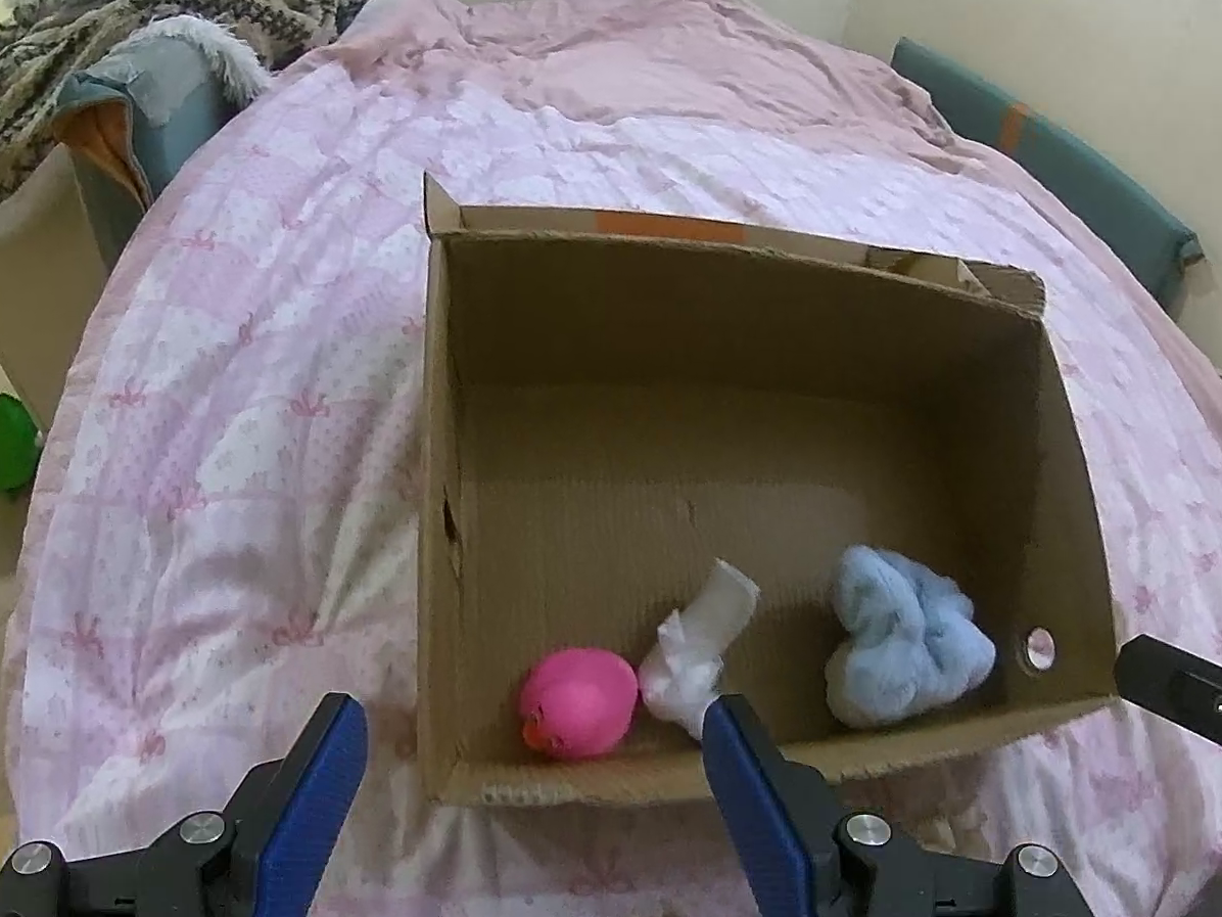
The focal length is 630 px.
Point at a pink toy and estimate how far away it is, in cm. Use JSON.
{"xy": [578, 696], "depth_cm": 22.4}
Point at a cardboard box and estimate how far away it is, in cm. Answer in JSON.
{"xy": [646, 396], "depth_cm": 30.2}
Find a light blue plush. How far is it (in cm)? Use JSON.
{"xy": [912, 650], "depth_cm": 21.7}
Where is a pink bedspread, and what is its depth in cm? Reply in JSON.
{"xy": [221, 544], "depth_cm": 27.8}
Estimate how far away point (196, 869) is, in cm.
6.4
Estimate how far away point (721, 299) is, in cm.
23.4
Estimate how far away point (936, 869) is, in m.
0.066
